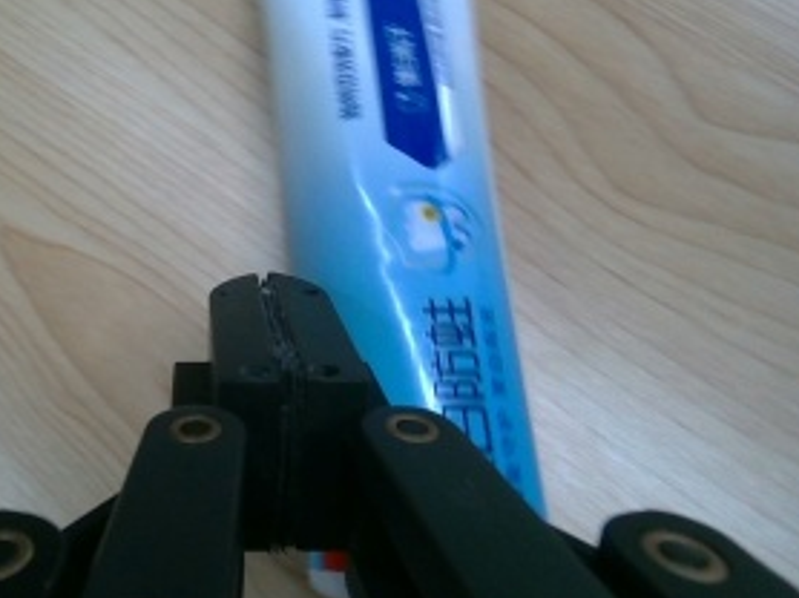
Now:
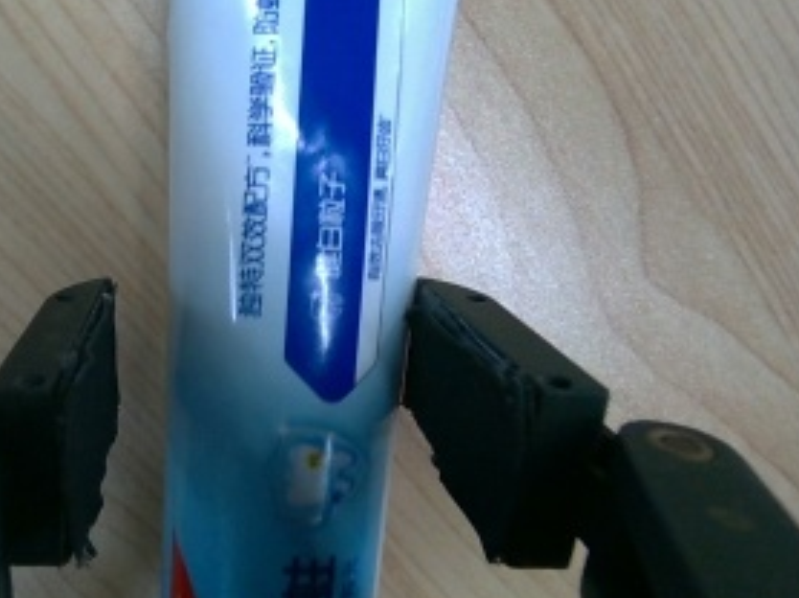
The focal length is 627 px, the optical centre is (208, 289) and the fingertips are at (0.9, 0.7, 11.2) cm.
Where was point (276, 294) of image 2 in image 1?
[371, 100]
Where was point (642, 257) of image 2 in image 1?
[695, 108]
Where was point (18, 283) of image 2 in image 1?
[157, 229]
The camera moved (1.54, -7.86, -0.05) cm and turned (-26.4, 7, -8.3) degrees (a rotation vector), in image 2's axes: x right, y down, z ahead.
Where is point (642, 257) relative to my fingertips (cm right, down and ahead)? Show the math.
Same point in image 1: (695, 108)
Lens distortion: small
With the camera's turn undone = (695, 108) rotated by (26.4, -7, 8.3) degrees = (726, -153)
Disparity in y = -153 - 257 = -410 px
Pixels from centre = -153 - 289 = -442 px
Depth = (focal length * move down - pixels from centre * move ahead) / disparity = (627 * (-7.86) - (-442) * (-0.05)) / (-410) = (-4928.22 - 22.1) / (-410) = -4950.32 / (-410) = 12.1 cm
Right of the camera = (x - centre x) * depth / focal length = (642 - 208) * 12.1 / 627 = 8.4 cm
Down from the camera = (y - centre y) * depth / focal length = (257 - 289) * 12.1 / 627 = -0.6 cm
From the fingertips = (right, down, depth) - fingertips = (8.4, -0.6, 12.1) - (0.9, 0.7, 11.2) = (7.5, -1.3, 0.9) cm
Between the fingers? no
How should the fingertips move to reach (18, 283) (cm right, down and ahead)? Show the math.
Same point in image 1: (157, 229)
Lens distortion: small
With the camera's turn undone = (157, 229) rotated by (26.4, -7, 8.3) degrees = (97, -120)
Disparity in y = -120 - 283 = -403 px
Pixels from centre = -120 - 289 = -409 px
Depth = (focal length * move down - pixels from centre * move ahead) / disparity = (627 * (-7.86) - (-409) * (-0.05)) / (-403) = (-4928.22 - 20.45) / (-403) = -4948.67 / (-403) = 12.3 cm
Right of the camera = (x - centre x) * depth / focal length = (18 - 208) * 12.3 / 627 = -3.7 cm
Down from the camera = (y - centre y) * depth / focal length = (283 - 289) * 12.3 / 627 = -0.1 cm
From the fingertips = (right, down, depth) - fingertips = (-3.7, -0.1, 12.3) - (0.9, 0.7, 11.2) = (-4.6, -0.8, 1.1) cm
Between the fingers? maybe
